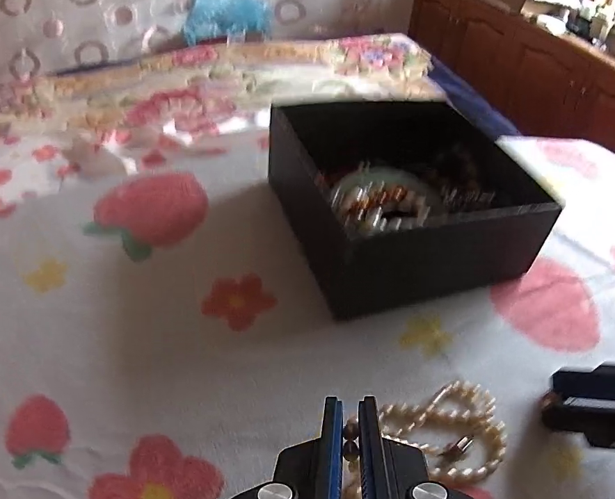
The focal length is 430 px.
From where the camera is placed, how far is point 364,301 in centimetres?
19.7

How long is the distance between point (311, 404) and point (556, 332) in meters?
0.14

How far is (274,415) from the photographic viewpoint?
0.17 meters

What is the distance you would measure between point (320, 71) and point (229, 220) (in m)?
1.06

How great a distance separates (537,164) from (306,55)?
106.5 cm

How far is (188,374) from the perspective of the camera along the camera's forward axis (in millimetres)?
178

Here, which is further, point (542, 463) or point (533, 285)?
point (533, 285)

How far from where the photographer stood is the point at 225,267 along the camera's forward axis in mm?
226

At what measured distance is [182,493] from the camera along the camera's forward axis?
0.456 ft

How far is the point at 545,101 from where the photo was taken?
1391 mm

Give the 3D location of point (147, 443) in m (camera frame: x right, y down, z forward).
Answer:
(-0.067, 0.076, 0.153)

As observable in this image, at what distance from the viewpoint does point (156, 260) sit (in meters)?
0.23

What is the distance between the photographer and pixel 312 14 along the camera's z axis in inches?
73.93

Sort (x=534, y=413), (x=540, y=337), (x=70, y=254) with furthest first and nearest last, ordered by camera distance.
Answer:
(x=70, y=254)
(x=540, y=337)
(x=534, y=413)

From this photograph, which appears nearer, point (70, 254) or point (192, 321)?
point (192, 321)

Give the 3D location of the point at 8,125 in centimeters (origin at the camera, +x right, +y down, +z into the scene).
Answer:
(-76.1, -33.7, 85.9)

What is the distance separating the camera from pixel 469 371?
0.611 feet

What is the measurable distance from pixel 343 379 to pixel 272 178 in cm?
14.4

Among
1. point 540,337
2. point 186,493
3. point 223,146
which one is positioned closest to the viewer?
point 186,493

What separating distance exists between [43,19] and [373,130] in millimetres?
1939

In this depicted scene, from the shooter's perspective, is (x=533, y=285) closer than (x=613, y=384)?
No

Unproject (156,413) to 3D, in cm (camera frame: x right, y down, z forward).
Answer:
(-6.5, 6.7, 16.3)

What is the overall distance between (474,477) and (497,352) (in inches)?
2.75
